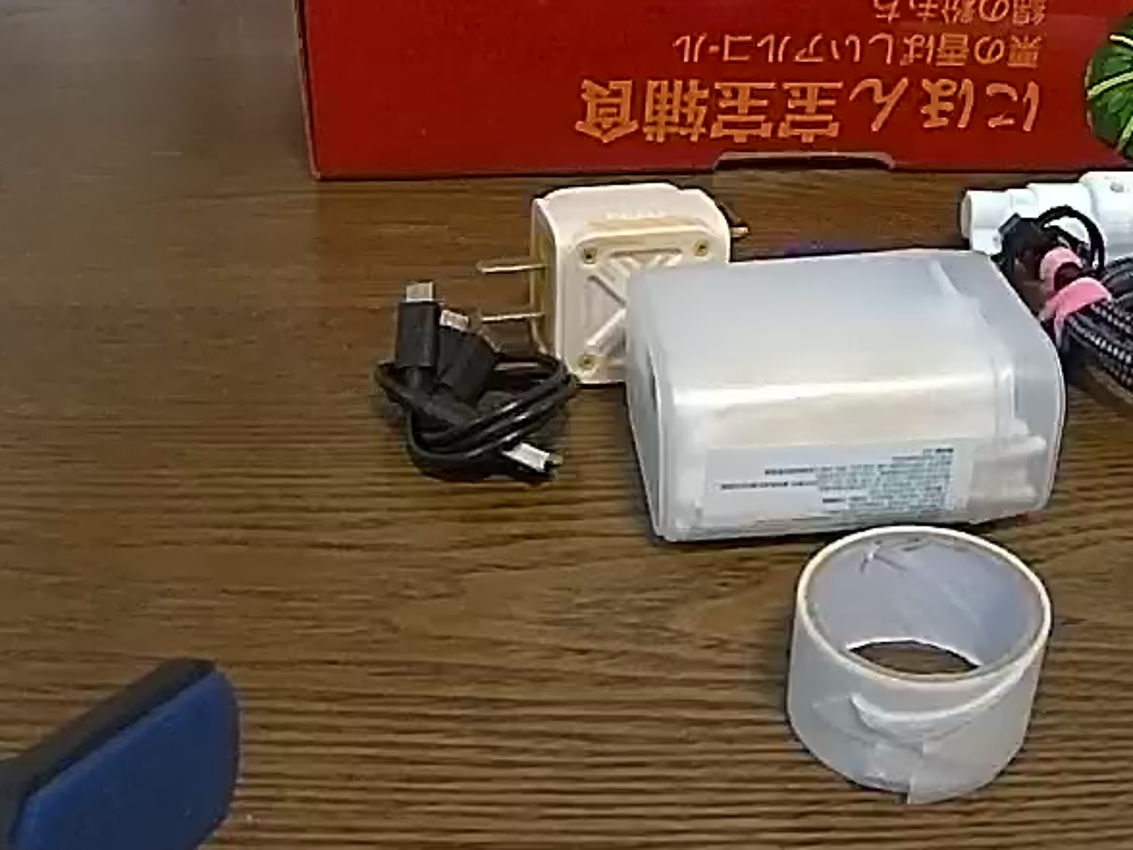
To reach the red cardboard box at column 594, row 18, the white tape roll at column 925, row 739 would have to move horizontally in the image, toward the left.
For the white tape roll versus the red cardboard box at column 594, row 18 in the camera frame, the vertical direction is down.
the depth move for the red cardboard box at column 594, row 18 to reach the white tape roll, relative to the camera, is closer
